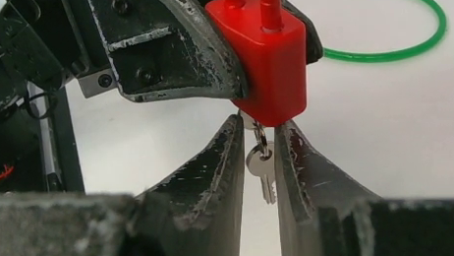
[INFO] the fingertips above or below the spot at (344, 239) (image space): above
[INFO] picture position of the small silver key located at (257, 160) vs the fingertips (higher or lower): lower
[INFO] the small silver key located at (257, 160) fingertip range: 0.5 inches
